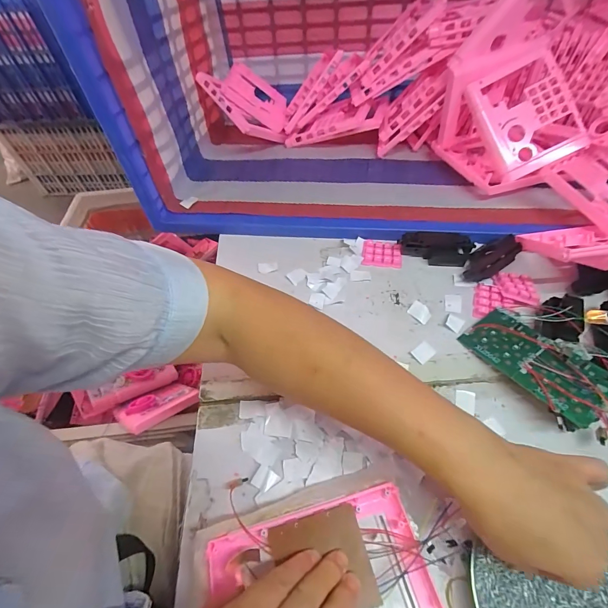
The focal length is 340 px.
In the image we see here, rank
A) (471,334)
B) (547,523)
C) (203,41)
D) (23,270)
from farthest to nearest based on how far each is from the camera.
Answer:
(203,41) → (471,334) → (547,523) → (23,270)

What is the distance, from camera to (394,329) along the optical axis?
1.418 ft

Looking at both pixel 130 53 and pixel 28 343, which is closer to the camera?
pixel 28 343

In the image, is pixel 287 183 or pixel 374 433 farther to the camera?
pixel 287 183

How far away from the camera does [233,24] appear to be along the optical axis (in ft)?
2.232

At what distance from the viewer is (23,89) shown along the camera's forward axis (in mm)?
1375

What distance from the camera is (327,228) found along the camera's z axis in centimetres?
53.2

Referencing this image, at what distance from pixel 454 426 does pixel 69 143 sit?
2057mm

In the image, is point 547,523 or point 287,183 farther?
point 287,183

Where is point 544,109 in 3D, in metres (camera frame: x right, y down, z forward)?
(0.364, -0.295, 0.509)

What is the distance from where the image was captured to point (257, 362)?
271 millimetres

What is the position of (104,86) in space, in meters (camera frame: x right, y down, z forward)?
(-0.252, -0.275, 0.423)

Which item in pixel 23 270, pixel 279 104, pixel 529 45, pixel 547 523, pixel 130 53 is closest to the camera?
pixel 23 270

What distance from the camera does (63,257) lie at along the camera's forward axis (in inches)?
7.56

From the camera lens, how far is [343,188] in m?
0.589

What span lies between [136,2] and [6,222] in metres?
0.459

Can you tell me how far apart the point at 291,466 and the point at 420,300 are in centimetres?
26.7

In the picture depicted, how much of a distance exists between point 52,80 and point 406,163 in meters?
1.524

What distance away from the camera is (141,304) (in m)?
0.212

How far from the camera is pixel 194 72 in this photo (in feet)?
2.091

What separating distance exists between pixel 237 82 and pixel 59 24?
388 millimetres

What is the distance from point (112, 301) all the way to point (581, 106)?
730 millimetres

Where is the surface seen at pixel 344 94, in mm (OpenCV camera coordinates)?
(84, -438, 702)
